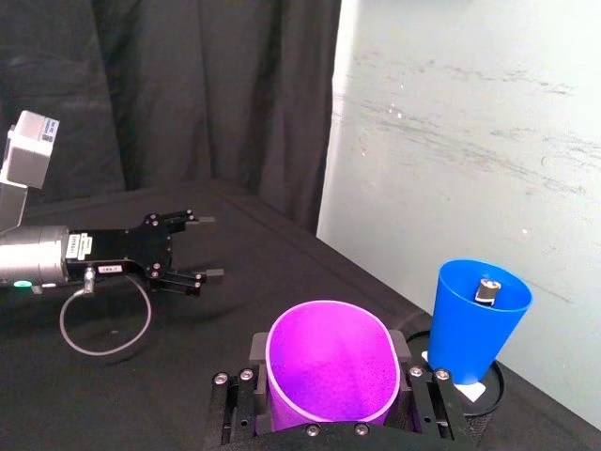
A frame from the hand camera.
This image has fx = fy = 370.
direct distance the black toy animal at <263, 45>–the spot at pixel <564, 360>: No black toy animal in this image.
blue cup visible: 1.
